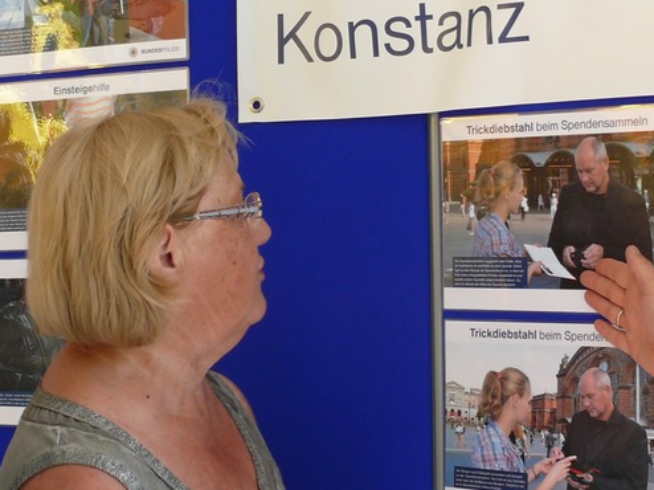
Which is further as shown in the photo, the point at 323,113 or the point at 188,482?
the point at 323,113

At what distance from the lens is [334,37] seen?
2.21 m

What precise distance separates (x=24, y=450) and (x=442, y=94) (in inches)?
37.0

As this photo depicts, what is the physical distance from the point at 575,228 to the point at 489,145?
0.21 meters

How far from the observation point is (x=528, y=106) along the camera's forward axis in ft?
6.86

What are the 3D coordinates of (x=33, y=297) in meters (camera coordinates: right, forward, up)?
(-0.48, 1.93, -0.09)

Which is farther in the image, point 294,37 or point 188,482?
point 294,37

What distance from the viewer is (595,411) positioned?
205 cm

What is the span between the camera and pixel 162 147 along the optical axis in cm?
191

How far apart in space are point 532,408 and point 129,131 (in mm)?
838

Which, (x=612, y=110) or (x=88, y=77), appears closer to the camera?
(x=612, y=110)

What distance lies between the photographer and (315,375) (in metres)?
2.30

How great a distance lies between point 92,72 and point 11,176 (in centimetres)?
29

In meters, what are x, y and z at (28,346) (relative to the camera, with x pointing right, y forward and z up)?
(-0.63, 2.50, -0.22)

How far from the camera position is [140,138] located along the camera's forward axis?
75.4 inches

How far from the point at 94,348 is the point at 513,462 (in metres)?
0.76

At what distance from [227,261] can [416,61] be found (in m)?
0.51

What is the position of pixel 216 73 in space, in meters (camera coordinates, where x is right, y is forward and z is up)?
(-0.22, 2.33, 0.33)

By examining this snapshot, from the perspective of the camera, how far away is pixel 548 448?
2.09m

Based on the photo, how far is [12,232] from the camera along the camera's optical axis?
2.49m

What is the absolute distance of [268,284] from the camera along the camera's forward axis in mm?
2326
